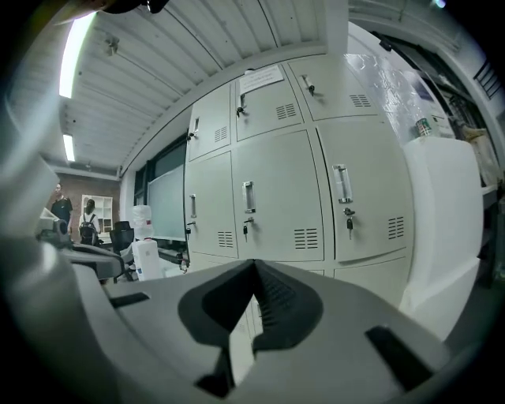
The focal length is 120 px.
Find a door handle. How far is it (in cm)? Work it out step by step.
Position in the image: (248, 187)
Edges: (247, 181), (249, 212)
Size in pixels = sqrt((249 - 247)**2 + (212 - 181)**2) = 31 px
Physical size ~ 10.7 cm
Depth = focal length * physical size / size in pixels = 120 * 10.7 / 31 = 41.4 cm
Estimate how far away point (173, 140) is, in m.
1.949
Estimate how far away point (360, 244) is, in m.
0.259
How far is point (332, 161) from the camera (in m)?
0.309
